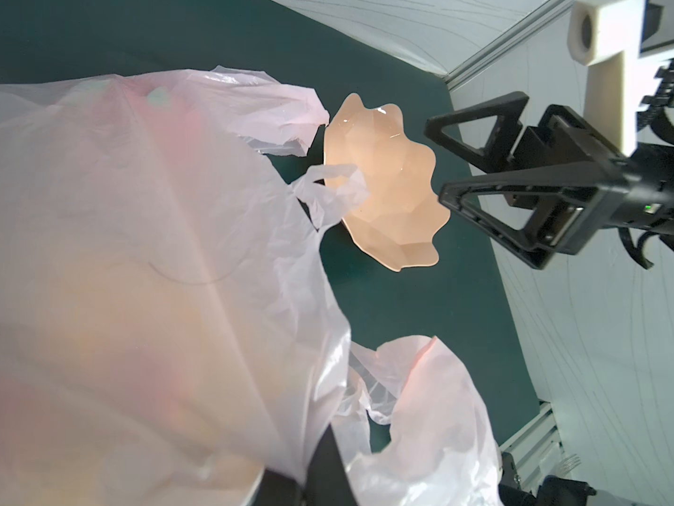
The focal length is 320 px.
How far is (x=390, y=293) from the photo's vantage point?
49.0 cm

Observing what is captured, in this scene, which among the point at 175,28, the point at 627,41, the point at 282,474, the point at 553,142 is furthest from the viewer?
the point at 175,28

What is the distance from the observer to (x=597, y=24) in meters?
0.183

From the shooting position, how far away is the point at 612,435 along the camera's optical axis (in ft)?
2.134

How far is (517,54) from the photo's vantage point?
70.6cm

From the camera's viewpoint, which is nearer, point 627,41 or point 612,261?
point 627,41

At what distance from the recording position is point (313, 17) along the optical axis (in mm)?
537

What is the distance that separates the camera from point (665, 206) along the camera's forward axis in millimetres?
216

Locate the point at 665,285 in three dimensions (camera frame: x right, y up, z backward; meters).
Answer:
(0.529, -0.047, -0.580)

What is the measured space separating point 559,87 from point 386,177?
0.427 m

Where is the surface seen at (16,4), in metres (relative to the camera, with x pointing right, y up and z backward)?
(-0.299, 0.217, -0.252)

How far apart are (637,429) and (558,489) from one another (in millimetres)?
285

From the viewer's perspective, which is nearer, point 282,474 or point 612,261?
point 282,474

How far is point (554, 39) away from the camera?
661mm

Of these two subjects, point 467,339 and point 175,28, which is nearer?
point 175,28

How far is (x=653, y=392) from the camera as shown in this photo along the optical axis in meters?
0.608

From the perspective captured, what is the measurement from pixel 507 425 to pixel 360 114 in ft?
1.844

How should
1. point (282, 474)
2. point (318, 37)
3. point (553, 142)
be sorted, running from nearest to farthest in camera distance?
point (282, 474) → point (553, 142) → point (318, 37)

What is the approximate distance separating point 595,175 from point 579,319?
579mm

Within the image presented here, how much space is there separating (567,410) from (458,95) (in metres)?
0.677

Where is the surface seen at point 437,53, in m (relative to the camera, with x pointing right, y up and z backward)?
(0.219, 0.417, -0.716)

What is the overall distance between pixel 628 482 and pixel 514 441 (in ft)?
0.733

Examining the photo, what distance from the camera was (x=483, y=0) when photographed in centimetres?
60.5
